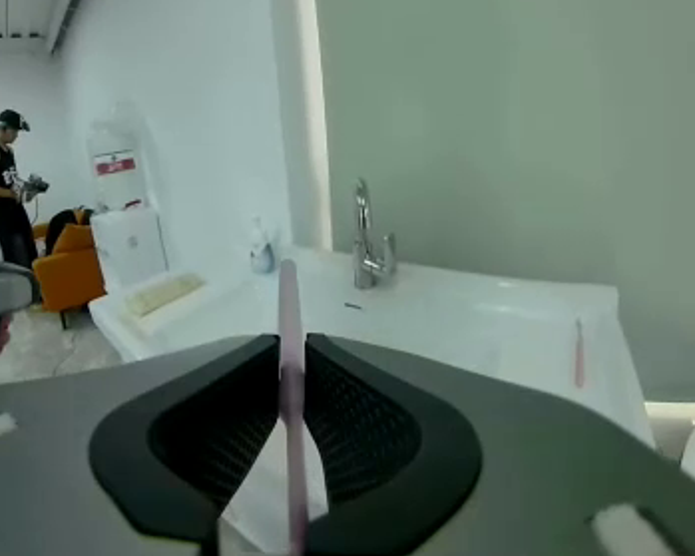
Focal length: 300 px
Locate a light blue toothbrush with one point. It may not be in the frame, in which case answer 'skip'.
skip

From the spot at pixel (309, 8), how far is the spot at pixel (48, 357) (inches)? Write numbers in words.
Ninety inches

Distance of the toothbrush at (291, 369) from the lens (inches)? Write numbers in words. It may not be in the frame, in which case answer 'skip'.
Four inches

